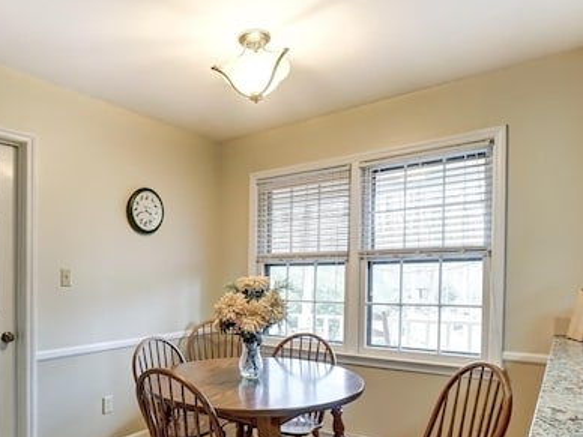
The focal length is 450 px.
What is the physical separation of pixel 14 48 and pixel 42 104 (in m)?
0.43

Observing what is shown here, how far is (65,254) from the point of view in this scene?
105 inches

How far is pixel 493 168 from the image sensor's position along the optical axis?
286 centimetres

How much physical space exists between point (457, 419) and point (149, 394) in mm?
1993

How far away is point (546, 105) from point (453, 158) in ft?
1.75

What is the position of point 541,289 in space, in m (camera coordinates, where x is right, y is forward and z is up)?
(1.34, 2.68, -0.40)

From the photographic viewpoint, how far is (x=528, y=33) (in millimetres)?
2461

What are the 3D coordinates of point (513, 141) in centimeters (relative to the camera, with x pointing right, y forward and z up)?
(124, 282, 43)

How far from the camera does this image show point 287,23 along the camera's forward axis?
7.05 feet

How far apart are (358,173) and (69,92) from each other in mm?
2041

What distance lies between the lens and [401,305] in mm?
3132

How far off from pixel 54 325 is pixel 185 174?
1.61 m

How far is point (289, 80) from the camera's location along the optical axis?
284 centimetres

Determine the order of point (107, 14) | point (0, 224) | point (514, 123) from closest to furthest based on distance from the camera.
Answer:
point (107, 14) → point (0, 224) → point (514, 123)

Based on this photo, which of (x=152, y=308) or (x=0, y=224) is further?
(x=152, y=308)

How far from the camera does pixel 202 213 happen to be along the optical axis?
3.81m

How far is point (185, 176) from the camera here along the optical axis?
3.67 m

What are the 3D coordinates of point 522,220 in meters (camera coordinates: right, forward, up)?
(1.27, 2.76, -0.02)

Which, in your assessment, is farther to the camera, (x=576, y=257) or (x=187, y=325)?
(x=187, y=325)

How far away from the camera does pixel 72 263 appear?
2.72 m

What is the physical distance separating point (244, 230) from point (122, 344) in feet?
4.60

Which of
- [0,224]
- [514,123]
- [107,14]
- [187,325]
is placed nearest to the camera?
[107,14]

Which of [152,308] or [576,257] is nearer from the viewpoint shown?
[576,257]
